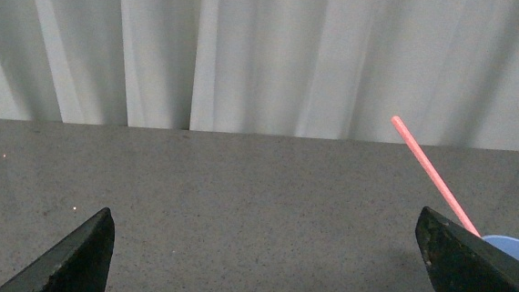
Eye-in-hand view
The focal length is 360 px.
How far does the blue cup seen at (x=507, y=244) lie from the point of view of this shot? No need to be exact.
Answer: About 14 inches from the camera.
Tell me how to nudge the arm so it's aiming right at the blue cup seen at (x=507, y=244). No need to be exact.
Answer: Move 10 inches to the right and 7 inches down to align with the blue cup seen at (x=507, y=244).
